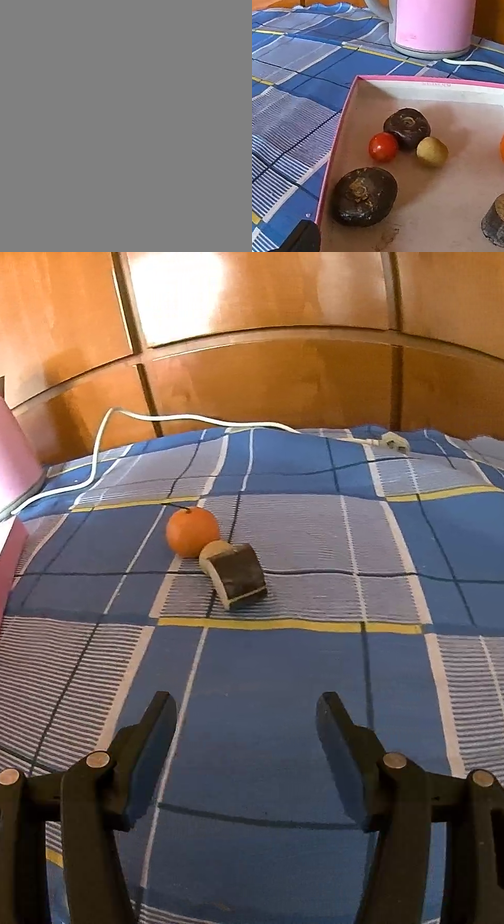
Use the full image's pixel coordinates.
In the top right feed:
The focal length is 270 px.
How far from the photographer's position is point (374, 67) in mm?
397

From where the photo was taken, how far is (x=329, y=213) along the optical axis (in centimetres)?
17.9

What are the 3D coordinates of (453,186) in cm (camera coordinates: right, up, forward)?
(6.3, -5.1, 21.1)

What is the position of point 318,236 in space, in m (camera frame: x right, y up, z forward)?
(-0.027, -0.046, 0.104)

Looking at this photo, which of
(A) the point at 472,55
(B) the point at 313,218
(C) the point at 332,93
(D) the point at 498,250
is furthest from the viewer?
(A) the point at 472,55

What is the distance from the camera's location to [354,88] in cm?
29.4

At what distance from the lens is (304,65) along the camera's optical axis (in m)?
0.417

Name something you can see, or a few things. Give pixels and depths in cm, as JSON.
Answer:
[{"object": "pink-rimmed tray", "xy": [454, 190], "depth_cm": 20.8}, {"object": "small yellowish fruit", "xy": [432, 151], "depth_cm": 21.6}, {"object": "red tomato", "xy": [383, 146], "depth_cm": 22.5}]

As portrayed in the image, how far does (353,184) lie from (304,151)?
0.088 meters

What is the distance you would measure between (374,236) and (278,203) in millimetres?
85

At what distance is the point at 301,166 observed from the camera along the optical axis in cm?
23.6

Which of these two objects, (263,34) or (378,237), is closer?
(378,237)

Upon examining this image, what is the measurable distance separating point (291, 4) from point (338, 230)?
2.766 ft

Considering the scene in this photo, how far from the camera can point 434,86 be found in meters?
0.304

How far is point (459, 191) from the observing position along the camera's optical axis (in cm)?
20.7

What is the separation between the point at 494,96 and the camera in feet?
0.980

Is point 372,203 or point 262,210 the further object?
point 262,210

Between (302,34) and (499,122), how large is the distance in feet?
1.474
